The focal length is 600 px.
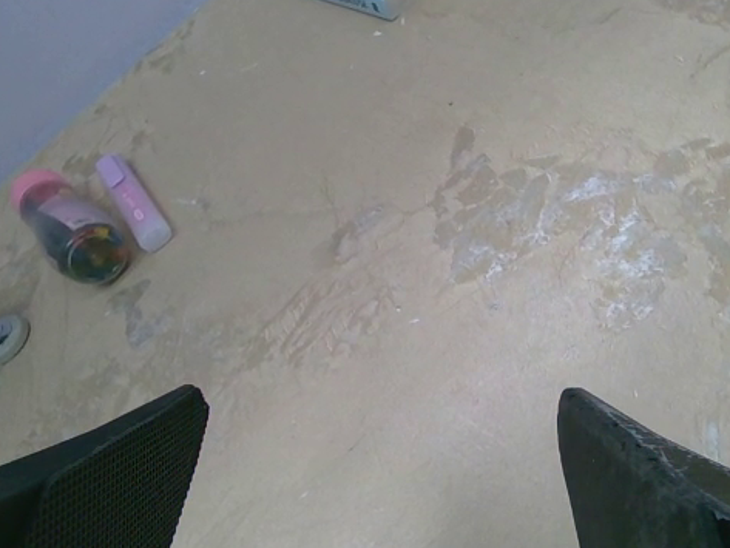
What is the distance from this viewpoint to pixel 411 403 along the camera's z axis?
29.7cm

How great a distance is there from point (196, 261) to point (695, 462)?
0.363 m

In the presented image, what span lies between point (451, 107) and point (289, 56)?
172mm

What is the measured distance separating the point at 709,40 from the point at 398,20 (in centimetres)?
22.7

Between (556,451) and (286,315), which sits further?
(286,315)

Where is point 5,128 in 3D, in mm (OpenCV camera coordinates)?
(-318, -128, 562)

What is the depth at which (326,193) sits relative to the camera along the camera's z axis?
0.402 meters

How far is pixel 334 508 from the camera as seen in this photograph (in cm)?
28.3

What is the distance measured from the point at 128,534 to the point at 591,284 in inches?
9.67

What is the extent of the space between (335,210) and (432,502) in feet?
0.643

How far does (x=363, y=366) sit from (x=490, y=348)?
0.068 meters

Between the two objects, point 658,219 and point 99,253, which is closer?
point 658,219

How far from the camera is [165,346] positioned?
1.256 ft

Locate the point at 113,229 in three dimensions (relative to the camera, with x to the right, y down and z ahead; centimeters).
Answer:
(-17.0, -3.0, 42.3)

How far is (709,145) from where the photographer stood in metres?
0.310

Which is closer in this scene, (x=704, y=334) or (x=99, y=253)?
(x=704, y=334)

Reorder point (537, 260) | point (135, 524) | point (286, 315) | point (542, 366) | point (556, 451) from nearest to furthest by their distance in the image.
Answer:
point (135, 524) → point (556, 451) → point (542, 366) → point (537, 260) → point (286, 315)

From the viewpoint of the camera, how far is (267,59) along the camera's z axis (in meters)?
0.517

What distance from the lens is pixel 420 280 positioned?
0.335m

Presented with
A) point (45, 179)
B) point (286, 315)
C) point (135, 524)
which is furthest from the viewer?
point (45, 179)

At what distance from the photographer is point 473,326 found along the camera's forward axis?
1.007 ft

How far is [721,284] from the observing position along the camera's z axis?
26.8 cm

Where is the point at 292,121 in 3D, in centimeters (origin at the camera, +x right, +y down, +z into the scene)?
(-5.3, -11.3, 45.8)
